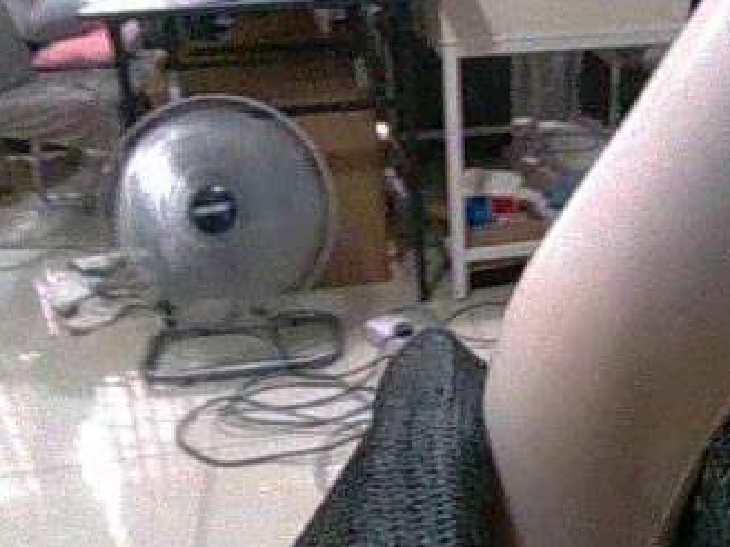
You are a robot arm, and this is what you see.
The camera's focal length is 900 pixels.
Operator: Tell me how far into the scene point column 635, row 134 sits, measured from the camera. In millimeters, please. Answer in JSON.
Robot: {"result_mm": 69}
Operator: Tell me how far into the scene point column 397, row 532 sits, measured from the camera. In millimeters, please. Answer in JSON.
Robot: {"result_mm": 63}
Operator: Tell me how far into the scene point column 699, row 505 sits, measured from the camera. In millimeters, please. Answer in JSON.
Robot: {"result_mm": 71}
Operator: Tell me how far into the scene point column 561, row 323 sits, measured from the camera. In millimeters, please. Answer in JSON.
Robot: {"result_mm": 70}
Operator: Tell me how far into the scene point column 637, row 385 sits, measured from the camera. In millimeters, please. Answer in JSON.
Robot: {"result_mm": 67}
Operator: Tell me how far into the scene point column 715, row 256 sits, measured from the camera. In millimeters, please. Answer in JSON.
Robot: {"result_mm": 63}
